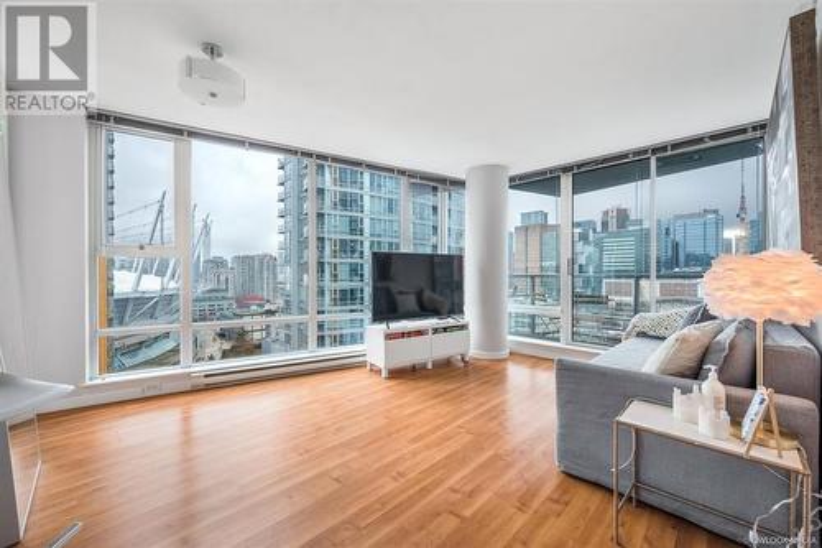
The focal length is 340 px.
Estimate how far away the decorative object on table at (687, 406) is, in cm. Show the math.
Edge pixels: (695, 384), (695, 424)
Actual span: about 17.1 cm
Apparent span = 424 - 384 = 40 px
Distance = focal length * actual span / apparent span = 340 * 17.1 / 40 = 145.4 cm
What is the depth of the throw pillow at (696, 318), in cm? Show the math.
Edge pixels: (680, 327), (716, 317)
Actual span: about 30.8 cm
Apparent span = sqrt((716 - 680)^2 + (327 - 317)^2) = 37 px
Distance = focal length * actual span / apparent span = 340 * 30.8 / 37 = 283.0 cm
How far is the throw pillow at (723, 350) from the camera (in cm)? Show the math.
Edge pixels: (735, 321), (735, 386)
Actual span: about 30.3 cm
Apparent span = 386 - 321 = 65 px
Distance = focal length * actual span / apparent span = 340 * 30.3 / 65 = 158.5 cm
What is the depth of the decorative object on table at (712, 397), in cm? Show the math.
Edge pixels: (714, 365), (714, 437)
Actual span: about 28.4 cm
Apparent span = 437 - 365 = 72 px
Distance = focal length * actual span / apparent span = 340 * 28.4 / 72 = 134.1 cm
